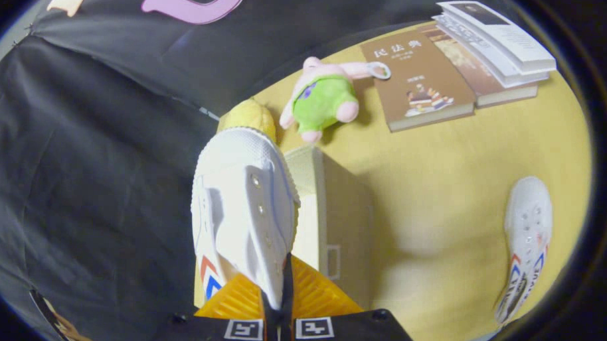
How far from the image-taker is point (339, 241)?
0.214 metres

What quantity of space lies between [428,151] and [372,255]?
21.2 centimetres

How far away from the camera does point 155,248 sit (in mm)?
585

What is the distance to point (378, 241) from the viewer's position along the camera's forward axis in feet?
1.059

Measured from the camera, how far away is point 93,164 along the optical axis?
0.498 m

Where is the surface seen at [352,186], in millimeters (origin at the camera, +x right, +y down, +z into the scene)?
(67, 25, 294)

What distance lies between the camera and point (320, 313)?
7.8cm

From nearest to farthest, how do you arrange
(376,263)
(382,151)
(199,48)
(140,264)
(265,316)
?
(265,316), (376,263), (382,151), (140,264), (199,48)

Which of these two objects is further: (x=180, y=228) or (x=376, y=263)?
(x=180, y=228)

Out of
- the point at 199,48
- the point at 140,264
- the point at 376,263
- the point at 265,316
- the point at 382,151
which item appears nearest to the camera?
the point at 265,316

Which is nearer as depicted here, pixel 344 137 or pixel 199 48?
pixel 344 137

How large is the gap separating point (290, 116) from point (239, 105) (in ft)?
0.587

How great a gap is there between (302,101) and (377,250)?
0.328m

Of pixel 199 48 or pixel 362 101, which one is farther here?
pixel 199 48

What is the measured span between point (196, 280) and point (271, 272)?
650 millimetres

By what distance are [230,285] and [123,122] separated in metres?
0.890

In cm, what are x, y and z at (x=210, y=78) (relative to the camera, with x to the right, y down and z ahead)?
(-36.2, -43.2, 75.0)

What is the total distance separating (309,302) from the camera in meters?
0.087

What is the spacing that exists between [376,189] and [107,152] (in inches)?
33.73

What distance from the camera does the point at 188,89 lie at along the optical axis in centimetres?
78.6

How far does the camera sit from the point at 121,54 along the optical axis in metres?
0.523

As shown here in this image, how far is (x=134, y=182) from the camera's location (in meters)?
0.604

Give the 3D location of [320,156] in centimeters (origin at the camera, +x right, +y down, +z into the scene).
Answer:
(1.8, -1.8, 23.5)
